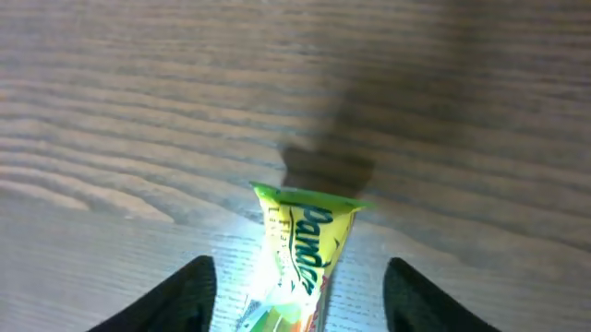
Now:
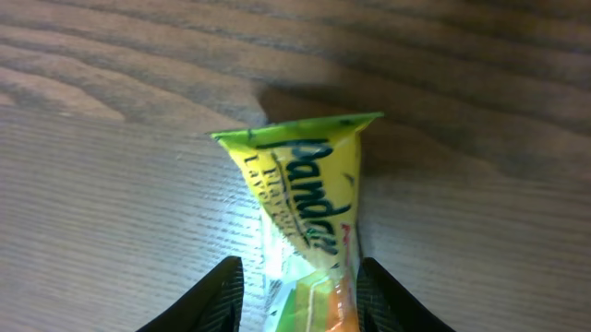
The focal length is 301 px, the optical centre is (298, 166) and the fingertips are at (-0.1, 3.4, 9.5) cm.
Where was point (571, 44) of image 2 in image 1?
[499, 171]
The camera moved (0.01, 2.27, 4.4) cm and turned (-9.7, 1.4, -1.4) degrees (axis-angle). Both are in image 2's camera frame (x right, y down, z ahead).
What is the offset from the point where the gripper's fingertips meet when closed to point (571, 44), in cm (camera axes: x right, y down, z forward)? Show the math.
In image 1: (499, 171)
Lens distortion: small
Corrected for the turn = (499, 171) rotated by (9.7, -1.4, 1.4) degrees = (491, 125)
Shift in y = 125 - 44 = 81 px
Pixels from centre = 125 - 166 = -41 px
Depth = (focal length × move down - pixels from centre × move ahead) / shift = (301 × 2.27 - (-41) × 4.4) / 81 = (683.27 - (-180.4)) / 81 = 863.67 / 81 = 10.7 cm
Right of the camera = (x - centre x) × depth / focal length = (571 - 298) × 10.7 / 301 = 9.7 cm
Down from the camera = (y - centre y) × depth / focal length = (44 - 166) × 10.7 / 301 = -4.3 cm
From the fingertips = (right, down, depth) - fingertips = (9.7, -4.3, 10.7) - (-0.1, 3.4, 9.5) = (9.8, -7.7, 1.2) cm
Would the fingertips close on that exact spot? no
